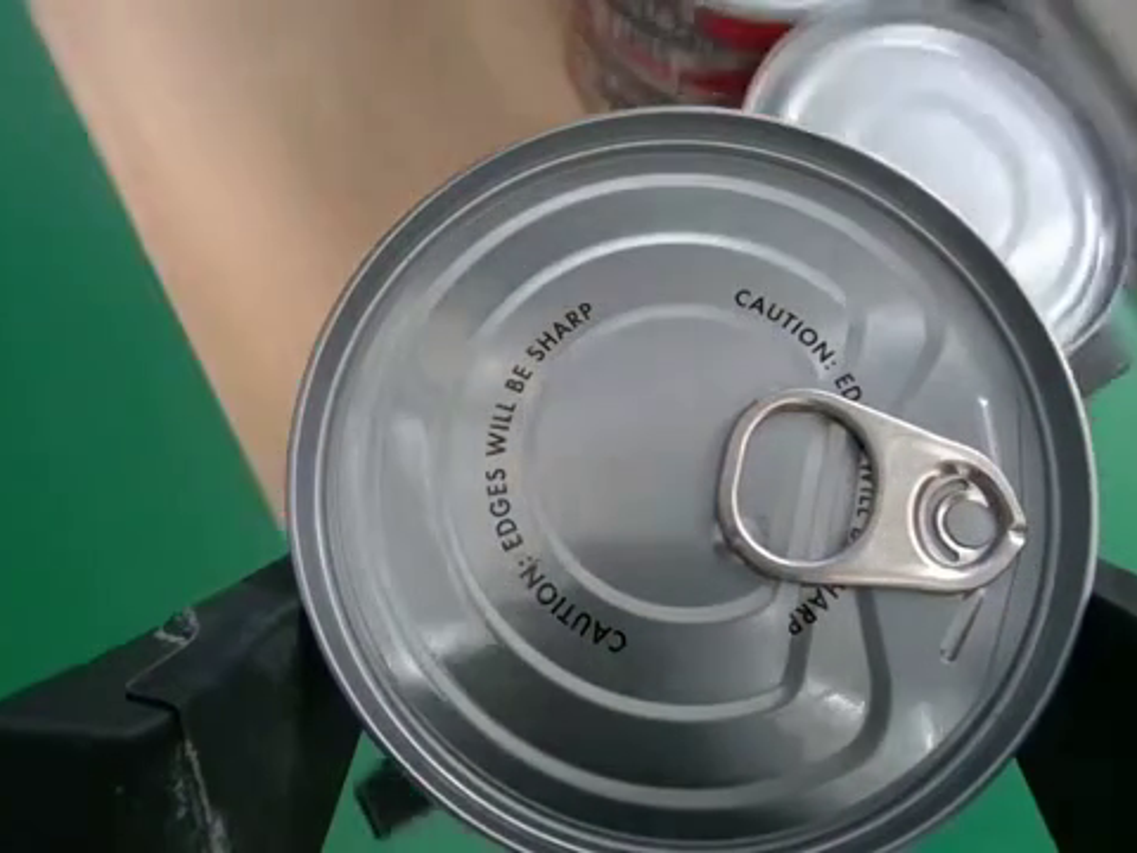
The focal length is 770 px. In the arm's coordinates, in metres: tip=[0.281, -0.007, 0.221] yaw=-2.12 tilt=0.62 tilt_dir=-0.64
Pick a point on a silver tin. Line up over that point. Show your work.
Silver tin: at (692, 475)
Going straight down, the gripper lands at: (690, 558)
Offset right in the image: about -0.006 m
Offset up in the image: about 0.006 m
Image right, in the arm's axes = (cos(yaw), sin(yaw)) = (cos(-2.12), sin(-2.12)) = (-0.522, -0.853)
Image up, in the arm's axes = (-sin(yaw), cos(yaw)) = (0.853, -0.522)
Move = offset right * image right + offset up * image up = -0.006 * (-0.522, -0.853) + 0.006 * (0.853, -0.522) = (0.008, 0.002) m
New position = tip + move = (0.281, -0.007) + (0.008, 0.002) = (0.289, -0.005) m
Length of the move = sqrt(0.008^2 + 0.002^2) = 0.008 m
Lined up to begin with (within 0.02 m)? 0.008 < 0.02, so yes
